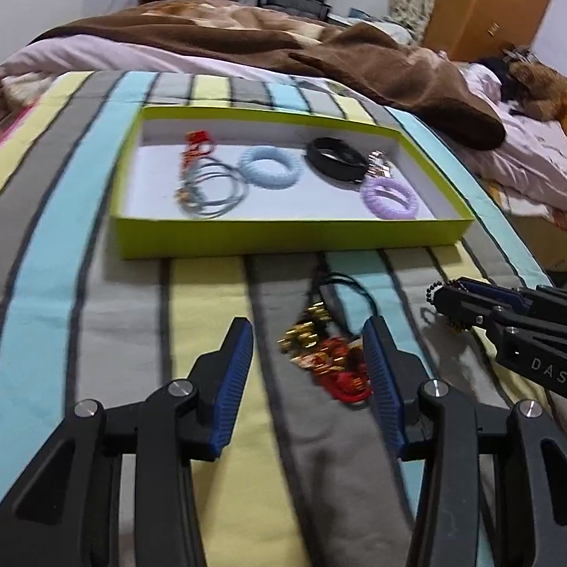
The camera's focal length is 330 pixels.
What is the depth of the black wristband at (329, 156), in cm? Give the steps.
Physical size ≈ 6.1 cm
Endpoints: (306, 148), (367, 170)
Size in pixels = √((367 - 306)² + (170 - 148)²) = 65 px
Depth = focal length · physical size / size in pixels = 330 · 6.1 / 65 = 31.0 cm
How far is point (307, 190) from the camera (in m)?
0.272
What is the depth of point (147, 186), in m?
0.225
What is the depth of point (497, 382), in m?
0.186
